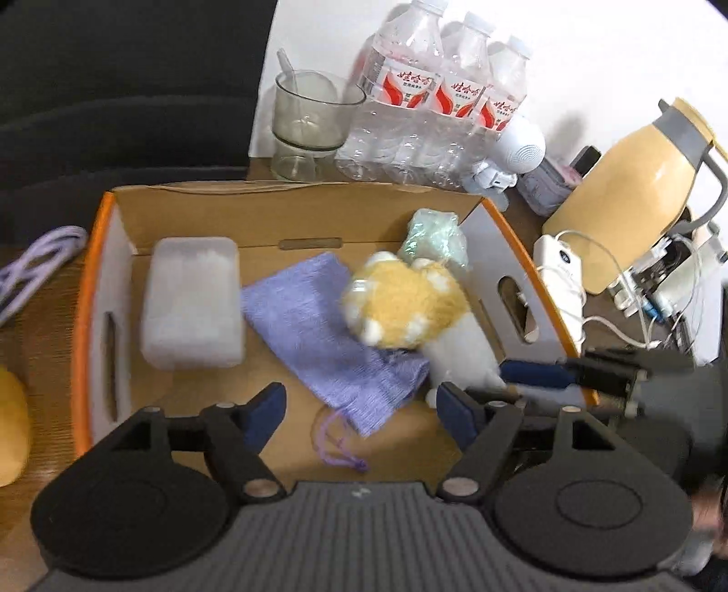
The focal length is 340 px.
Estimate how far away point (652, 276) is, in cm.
40.4
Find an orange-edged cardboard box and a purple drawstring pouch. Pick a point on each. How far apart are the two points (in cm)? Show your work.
Orange-edged cardboard box: pixel (98, 283), depth ≈ 14.6 cm
Purple drawstring pouch: pixel (328, 337), depth ≈ 23.3 cm
Offset in the image plane ≈ 12.7 cm
Depth offset = 23.3 - 14.6 = 8.7 cm
Total distance = sqrt(offset in the image plane^2 + depth offset^2) = sqrt(12.7^2 + 8.7^2) = 15.4 cm
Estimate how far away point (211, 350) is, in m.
0.192
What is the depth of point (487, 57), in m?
0.277
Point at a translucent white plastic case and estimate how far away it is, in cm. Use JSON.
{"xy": [191, 300], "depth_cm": 18.8}
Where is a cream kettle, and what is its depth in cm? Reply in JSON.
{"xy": [637, 191], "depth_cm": 29.4}
